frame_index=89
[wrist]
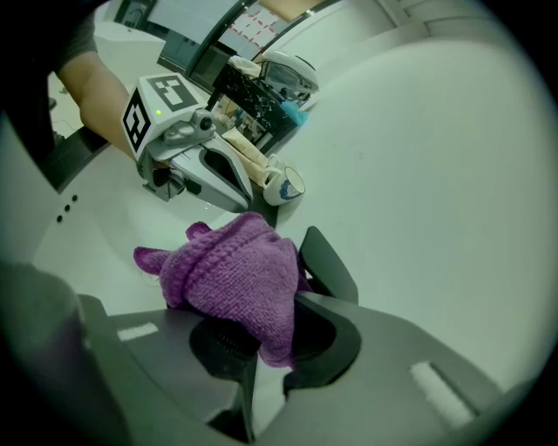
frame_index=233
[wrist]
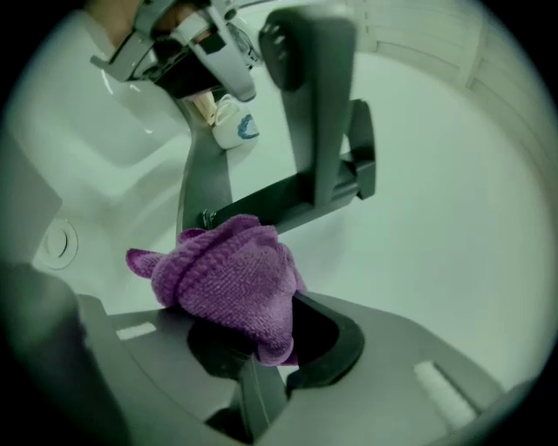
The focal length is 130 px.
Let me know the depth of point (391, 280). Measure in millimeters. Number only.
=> 125
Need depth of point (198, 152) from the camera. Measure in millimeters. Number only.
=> 170
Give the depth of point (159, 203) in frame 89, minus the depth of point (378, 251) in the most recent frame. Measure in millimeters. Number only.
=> 125
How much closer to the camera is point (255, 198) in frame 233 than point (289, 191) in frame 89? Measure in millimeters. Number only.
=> 185
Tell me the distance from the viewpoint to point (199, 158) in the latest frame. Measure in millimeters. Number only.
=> 167
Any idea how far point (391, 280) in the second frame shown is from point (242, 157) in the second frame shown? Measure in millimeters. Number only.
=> 345
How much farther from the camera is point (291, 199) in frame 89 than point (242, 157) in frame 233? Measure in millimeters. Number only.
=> 55
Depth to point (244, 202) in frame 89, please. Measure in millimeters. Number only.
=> 157
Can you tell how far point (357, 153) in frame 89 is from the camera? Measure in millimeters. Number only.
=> 258
